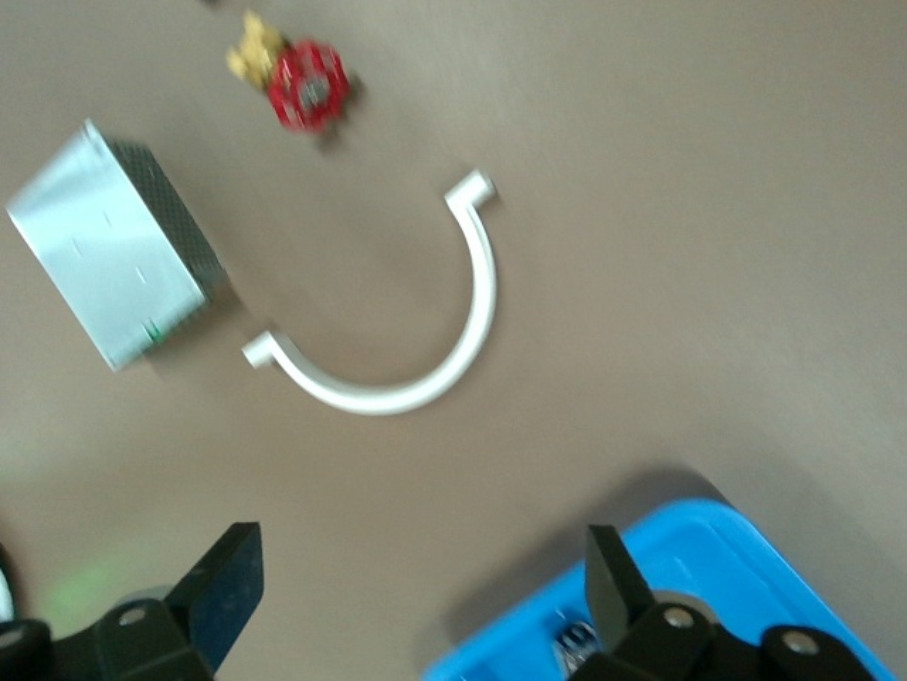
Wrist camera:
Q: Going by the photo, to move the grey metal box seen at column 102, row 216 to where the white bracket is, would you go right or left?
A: right
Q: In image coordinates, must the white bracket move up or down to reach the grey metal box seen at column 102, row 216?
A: up
